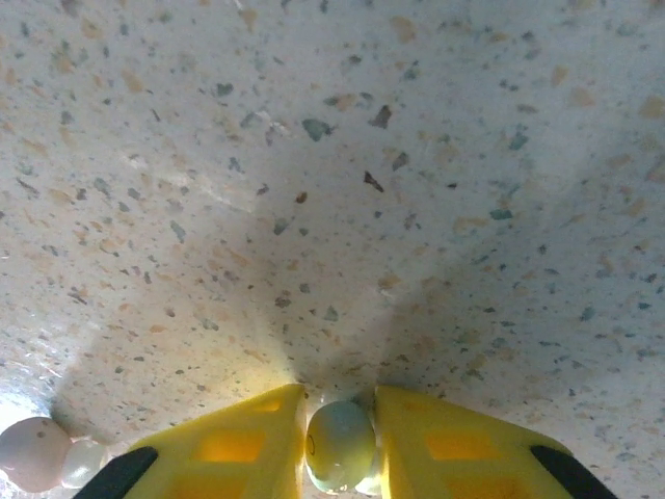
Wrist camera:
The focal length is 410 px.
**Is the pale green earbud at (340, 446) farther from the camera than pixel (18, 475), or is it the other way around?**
pixel (18, 475)

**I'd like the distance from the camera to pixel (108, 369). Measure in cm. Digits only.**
9.9

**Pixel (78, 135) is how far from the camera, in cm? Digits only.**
6.7

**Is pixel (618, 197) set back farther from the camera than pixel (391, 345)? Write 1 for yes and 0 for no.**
0

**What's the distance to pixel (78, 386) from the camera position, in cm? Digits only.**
10.4

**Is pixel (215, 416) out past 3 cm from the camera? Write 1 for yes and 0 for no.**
1

